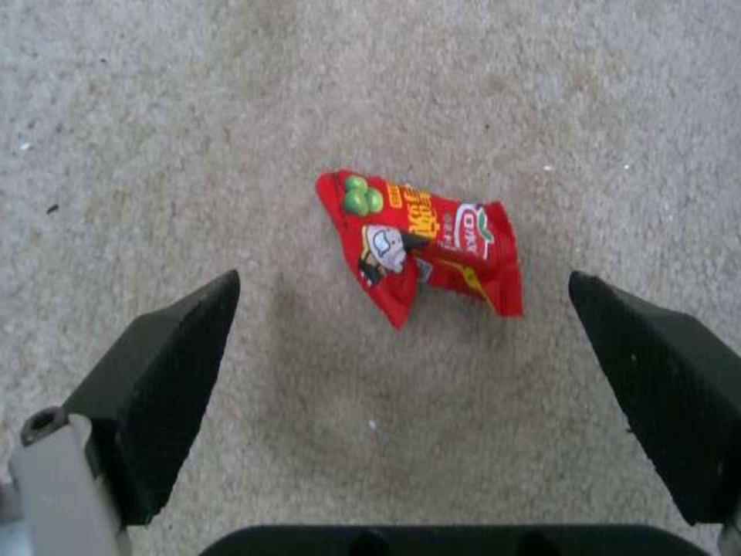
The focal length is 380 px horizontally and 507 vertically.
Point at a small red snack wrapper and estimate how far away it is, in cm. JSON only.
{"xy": [405, 236], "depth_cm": 13.4}
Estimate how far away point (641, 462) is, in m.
0.148
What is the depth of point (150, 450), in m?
0.076
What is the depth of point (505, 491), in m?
0.145
